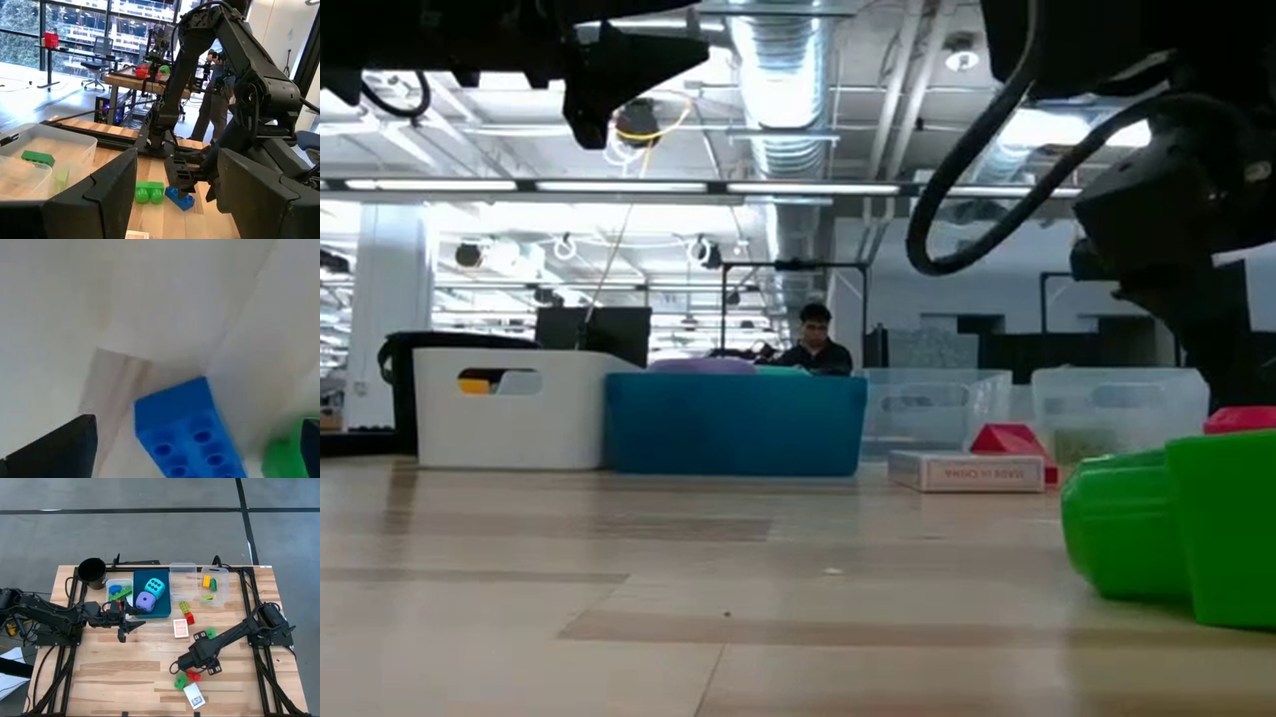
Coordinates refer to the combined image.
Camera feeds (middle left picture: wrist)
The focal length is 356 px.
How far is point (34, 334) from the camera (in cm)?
12.6
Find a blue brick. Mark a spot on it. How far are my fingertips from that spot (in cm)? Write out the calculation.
Where the fingertips would meet: at (202, 431), depth ≈ 10.9 cm
Blue brick: at (191, 444), depth ≈ 13.8 cm
Forward = object depth - fingertip depth = 13.8 - 10.9 = 2.9 cm
Right of the fingertips ≈ -0.1 cm
Down from the fingertips ≈ 1.0 cm
Distance = √(forward² + right² + down²) = √(2.9² + (-0.1)² + 1.0²) = 3.1 cm
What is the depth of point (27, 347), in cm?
12.9
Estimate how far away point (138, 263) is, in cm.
11.3
